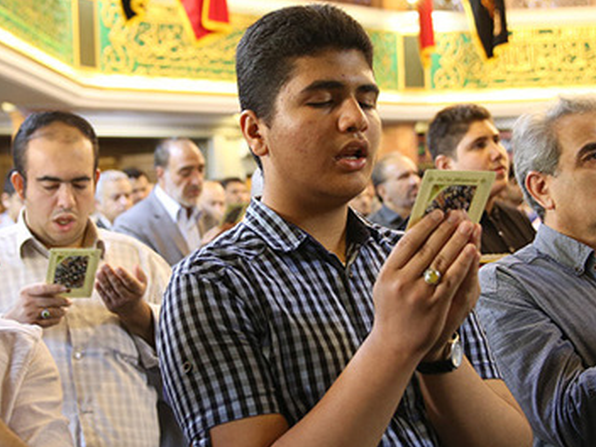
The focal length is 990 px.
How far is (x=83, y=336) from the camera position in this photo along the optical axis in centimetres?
272

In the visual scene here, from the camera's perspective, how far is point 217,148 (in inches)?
534

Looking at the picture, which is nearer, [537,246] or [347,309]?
[347,309]

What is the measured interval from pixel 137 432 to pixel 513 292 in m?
1.11

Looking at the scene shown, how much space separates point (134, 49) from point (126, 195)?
5.15 m

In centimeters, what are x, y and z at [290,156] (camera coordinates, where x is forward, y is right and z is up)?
(153, -1, 10)

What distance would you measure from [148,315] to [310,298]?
1279mm

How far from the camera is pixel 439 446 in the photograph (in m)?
1.54

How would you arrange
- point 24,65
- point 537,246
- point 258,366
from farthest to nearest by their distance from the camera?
point 24,65 > point 537,246 > point 258,366

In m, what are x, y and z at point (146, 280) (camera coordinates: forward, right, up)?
(2.90, -0.45, -0.17)

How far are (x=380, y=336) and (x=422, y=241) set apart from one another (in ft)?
0.46

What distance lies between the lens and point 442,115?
374cm

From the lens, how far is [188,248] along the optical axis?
493 cm

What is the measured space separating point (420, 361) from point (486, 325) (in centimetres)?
82

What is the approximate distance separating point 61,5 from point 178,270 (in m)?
9.77

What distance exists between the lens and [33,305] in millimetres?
2566

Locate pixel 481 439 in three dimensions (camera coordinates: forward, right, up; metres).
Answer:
(1.49, 0.28, -0.32)

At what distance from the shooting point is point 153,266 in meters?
3.05

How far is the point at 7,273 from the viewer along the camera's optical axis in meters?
2.85

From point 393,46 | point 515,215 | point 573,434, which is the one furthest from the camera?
point 393,46

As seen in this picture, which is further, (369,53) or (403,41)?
(403,41)

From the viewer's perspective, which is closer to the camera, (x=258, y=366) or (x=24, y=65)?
(x=258, y=366)

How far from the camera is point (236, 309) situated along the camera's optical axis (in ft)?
4.84
